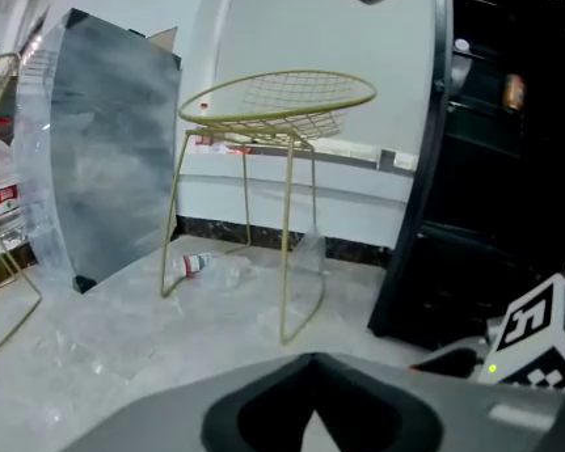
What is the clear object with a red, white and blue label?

It is a plastic bottle.

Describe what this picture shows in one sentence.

A gold wire-framed chair or table stands on a pale floor between a large grey panel and a dark open cabinet, with a gripper visible at the bottom.

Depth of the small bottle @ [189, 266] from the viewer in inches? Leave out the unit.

22.8

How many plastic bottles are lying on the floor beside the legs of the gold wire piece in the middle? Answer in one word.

One.

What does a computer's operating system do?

It manages the computer's hardware and lets other programs run on it.

